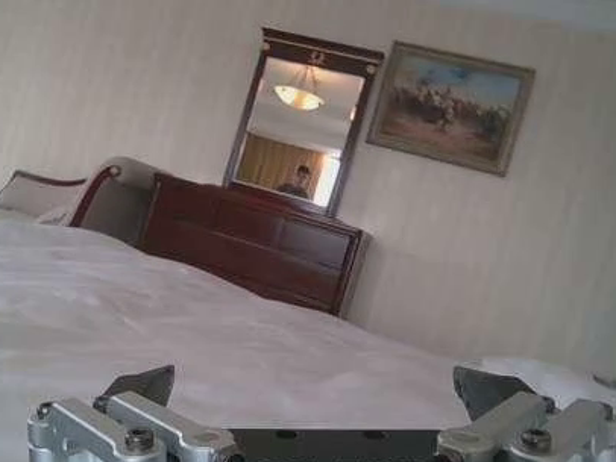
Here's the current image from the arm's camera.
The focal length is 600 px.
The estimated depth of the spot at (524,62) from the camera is 11.0 ft.
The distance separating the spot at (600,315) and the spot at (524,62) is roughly 4.7 ft.
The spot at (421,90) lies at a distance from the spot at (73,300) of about 9.6 ft.
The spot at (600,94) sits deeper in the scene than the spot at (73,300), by 8.0 ft.
